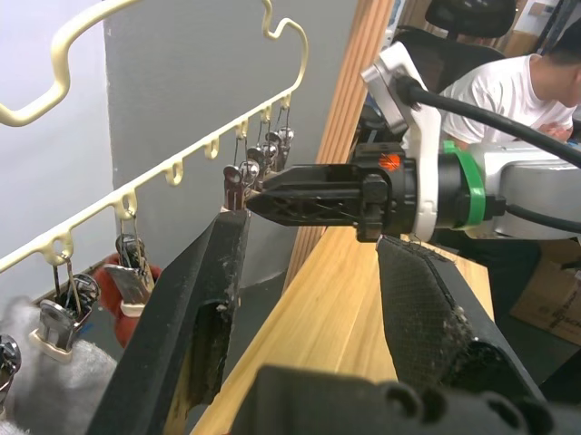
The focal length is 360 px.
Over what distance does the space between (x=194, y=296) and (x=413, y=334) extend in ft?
0.156

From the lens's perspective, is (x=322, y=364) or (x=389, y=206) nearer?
(x=389, y=206)

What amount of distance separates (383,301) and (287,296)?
0.375 metres

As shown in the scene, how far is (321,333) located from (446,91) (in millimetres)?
863

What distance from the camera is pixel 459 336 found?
64 mm

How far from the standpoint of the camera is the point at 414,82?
0.174m

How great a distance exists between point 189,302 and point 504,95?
3.695 feet

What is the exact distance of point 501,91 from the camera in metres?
0.950

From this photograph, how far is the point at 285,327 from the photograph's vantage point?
0.426 meters

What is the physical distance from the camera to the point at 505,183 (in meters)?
0.208

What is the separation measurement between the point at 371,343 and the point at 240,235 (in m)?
0.372

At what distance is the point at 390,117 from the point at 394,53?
3.3cm

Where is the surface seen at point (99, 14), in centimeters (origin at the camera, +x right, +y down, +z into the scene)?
(-6.7, -7.3, 12.5)

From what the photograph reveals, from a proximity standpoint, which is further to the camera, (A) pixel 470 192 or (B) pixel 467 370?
(A) pixel 470 192

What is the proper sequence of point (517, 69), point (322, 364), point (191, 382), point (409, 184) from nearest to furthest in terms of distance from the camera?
point (191, 382), point (409, 184), point (322, 364), point (517, 69)

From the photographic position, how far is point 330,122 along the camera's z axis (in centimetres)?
47.9

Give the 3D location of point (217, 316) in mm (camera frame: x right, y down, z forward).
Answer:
(-13, 18, 65)

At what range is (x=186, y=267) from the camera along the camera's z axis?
2.82 inches

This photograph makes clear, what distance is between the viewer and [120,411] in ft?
0.154

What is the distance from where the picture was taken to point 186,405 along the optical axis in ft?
0.203

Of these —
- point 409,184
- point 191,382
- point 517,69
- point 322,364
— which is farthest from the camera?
point 517,69

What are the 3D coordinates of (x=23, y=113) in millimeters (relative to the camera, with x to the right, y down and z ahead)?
(-81, -32, 108)

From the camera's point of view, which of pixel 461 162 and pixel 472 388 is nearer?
pixel 472 388
